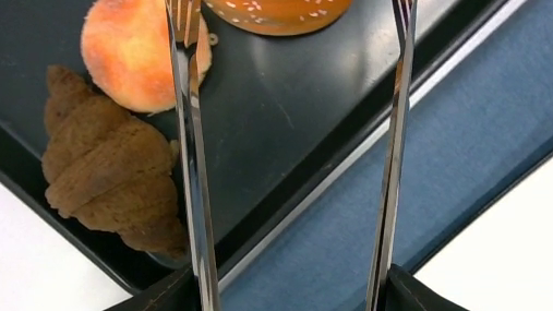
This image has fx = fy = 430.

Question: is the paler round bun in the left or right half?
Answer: Left

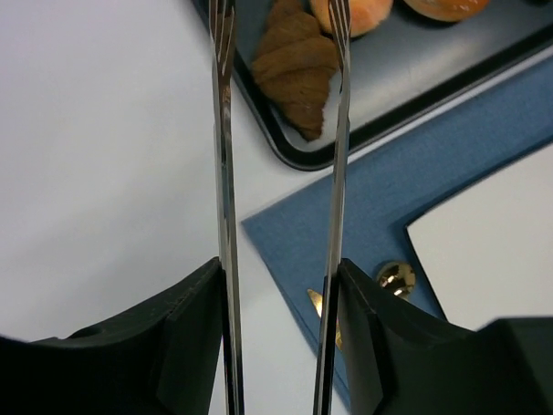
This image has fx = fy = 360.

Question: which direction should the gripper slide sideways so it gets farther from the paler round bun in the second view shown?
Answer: Left

